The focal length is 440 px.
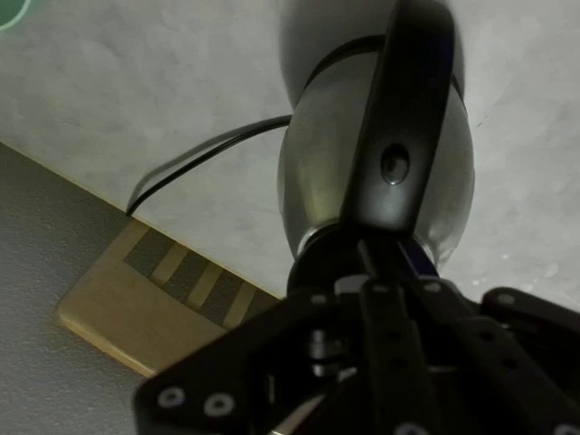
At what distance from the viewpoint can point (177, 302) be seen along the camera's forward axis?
613 millimetres

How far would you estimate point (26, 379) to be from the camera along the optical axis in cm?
54.5

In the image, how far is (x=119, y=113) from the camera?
0.516m

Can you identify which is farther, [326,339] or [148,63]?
[148,63]

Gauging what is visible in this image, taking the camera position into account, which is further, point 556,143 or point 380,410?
point 556,143

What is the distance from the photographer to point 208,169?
0.537 m

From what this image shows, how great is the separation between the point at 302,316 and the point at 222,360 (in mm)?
24

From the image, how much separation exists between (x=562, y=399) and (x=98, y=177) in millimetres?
597

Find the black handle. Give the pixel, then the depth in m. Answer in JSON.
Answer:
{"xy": [395, 164], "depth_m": 0.185}

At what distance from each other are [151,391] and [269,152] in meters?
0.430

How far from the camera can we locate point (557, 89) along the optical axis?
1.296ft

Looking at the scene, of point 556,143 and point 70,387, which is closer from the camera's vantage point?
point 556,143

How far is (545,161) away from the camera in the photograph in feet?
1.436

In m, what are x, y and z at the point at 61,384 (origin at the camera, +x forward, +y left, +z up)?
(0.555, 0.281, -0.206)

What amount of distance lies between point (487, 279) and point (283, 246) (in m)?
0.263

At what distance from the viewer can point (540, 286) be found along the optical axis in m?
0.535

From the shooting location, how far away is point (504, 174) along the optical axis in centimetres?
45.5

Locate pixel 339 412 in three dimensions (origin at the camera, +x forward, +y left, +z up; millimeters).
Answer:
(83, -9, -37)
